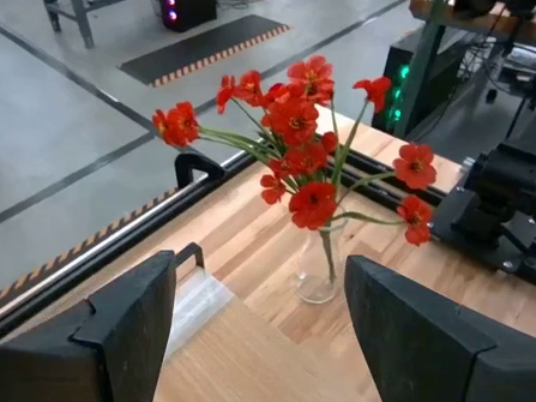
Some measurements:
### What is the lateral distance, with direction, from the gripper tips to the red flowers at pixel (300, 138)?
0.043 metres right

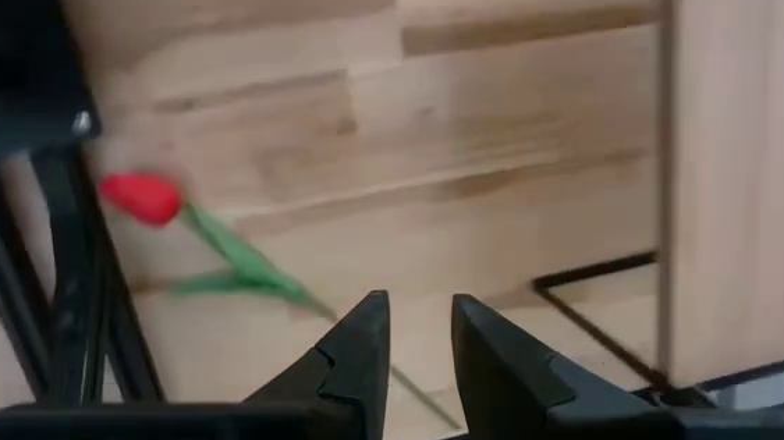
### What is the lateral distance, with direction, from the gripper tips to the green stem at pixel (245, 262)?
0.113 metres left

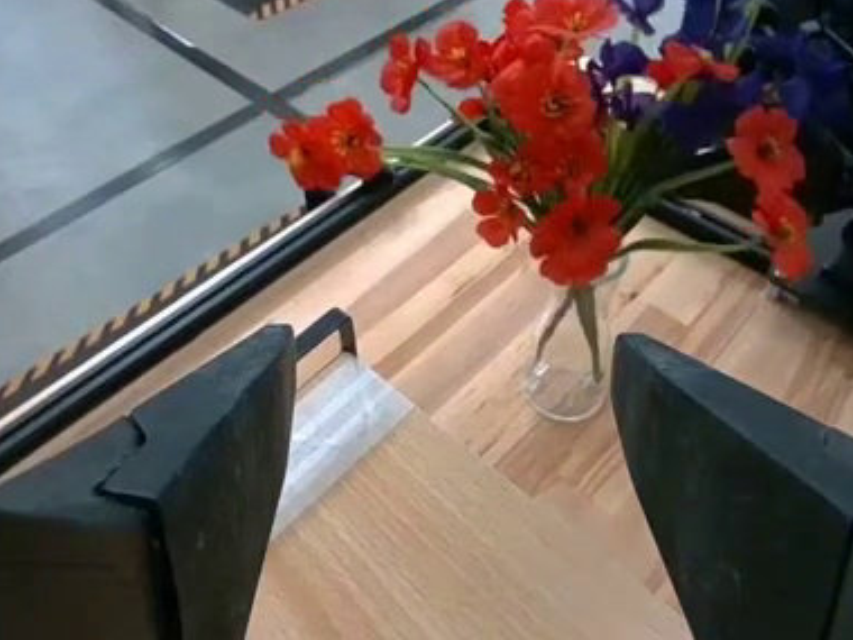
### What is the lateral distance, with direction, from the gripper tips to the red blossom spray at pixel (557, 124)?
0.056 metres right

